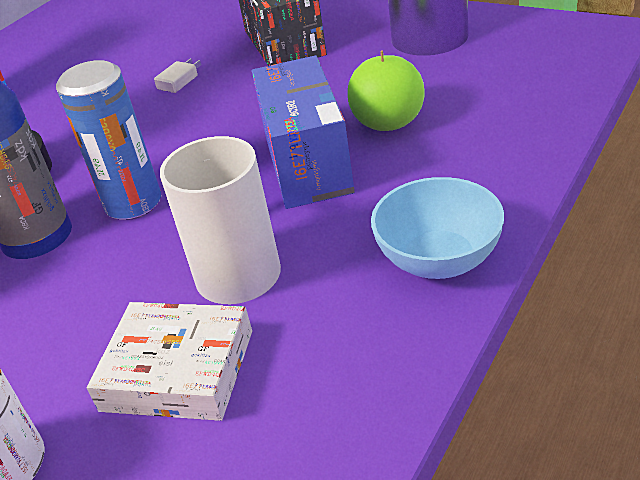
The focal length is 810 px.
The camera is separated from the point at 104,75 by 644 millimeters.
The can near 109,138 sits 661 millimeters from the camera.
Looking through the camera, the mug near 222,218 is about 564 millimeters away.
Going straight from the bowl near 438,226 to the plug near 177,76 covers 387 millimeters.
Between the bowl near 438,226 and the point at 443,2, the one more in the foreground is the bowl near 438,226.
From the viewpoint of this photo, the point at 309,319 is 593 millimeters away.
